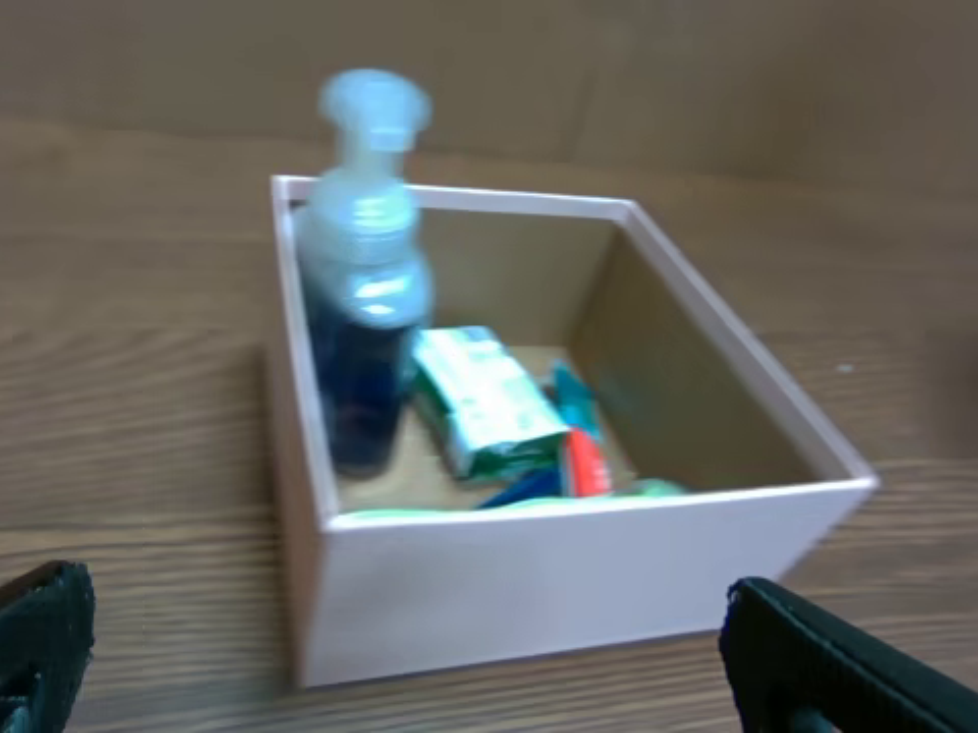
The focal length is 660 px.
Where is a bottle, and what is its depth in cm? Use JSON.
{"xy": [365, 273], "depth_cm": 24.5}
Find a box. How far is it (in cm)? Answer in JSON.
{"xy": [451, 589], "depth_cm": 20.8}
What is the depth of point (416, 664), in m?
0.24
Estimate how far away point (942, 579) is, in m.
0.33
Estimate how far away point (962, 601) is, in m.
0.32
